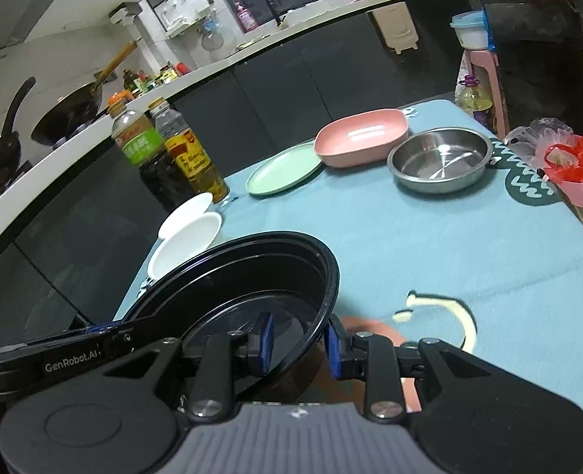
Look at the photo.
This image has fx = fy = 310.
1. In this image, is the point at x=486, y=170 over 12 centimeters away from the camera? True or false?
True.
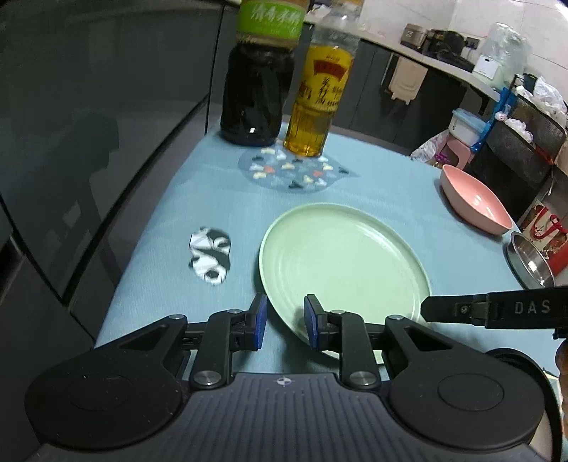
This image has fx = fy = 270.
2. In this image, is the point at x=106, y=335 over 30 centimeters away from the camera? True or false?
False.
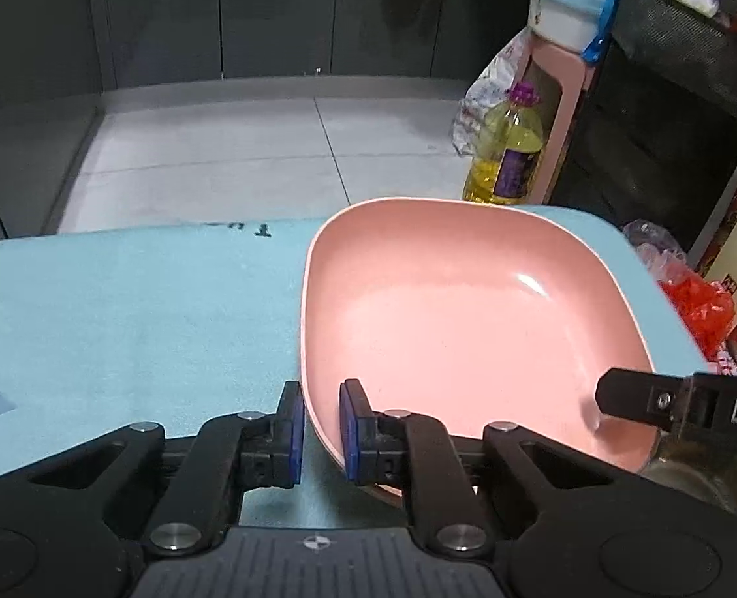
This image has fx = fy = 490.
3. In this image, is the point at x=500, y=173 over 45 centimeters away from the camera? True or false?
True.
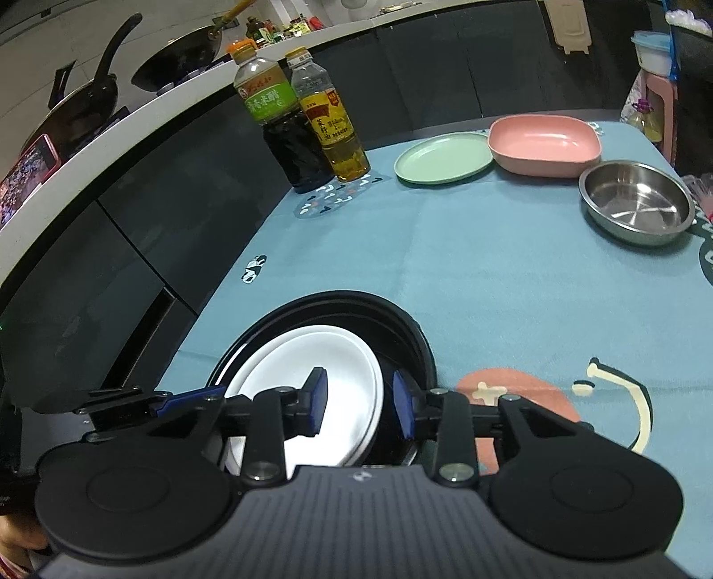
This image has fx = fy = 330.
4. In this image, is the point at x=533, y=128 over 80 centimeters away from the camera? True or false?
False.
